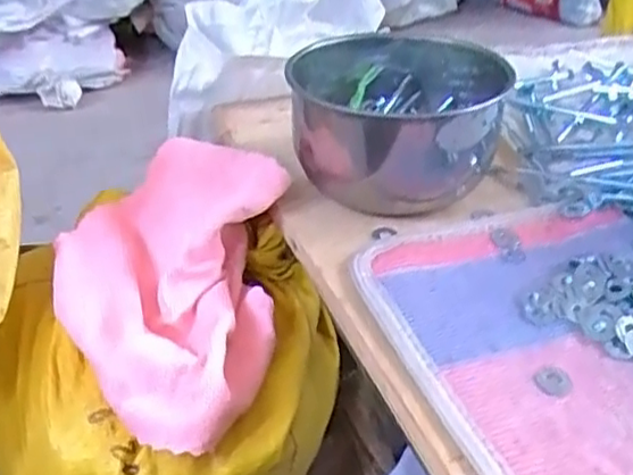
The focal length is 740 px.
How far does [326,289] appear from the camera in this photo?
49.2 cm

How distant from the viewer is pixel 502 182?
2.098ft

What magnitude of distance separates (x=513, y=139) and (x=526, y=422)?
0.357 metres

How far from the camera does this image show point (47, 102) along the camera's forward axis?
1.932 meters

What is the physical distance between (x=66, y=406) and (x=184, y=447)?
0.095 metres

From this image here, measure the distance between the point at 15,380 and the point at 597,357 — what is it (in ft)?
1.286

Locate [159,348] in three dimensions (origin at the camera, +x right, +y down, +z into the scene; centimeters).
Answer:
(-10.2, 7.2, 47.9)

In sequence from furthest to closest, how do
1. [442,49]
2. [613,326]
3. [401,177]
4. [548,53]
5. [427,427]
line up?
[548,53] > [442,49] > [401,177] > [613,326] > [427,427]

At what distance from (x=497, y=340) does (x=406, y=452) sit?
184 mm

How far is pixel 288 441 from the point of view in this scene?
51.7 centimetres

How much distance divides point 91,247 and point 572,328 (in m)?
0.374

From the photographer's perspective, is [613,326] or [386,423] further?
[386,423]

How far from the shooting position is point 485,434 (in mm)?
382

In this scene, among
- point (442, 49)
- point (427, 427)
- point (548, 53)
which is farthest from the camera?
point (548, 53)

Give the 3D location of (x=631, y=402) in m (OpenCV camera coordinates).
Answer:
(0.171, 0.090, 0.411)

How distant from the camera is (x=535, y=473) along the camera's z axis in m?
0.366

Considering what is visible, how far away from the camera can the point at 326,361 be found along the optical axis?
22.62 inches

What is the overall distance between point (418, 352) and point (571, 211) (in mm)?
213

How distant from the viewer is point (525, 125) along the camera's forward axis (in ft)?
2.356

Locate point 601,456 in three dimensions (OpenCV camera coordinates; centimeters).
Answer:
(14.2, 10.9, 37.6)

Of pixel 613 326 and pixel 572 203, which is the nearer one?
pixel 613 326

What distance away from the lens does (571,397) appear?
412 millimetres

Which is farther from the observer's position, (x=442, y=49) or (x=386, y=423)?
(x=442, y=49)
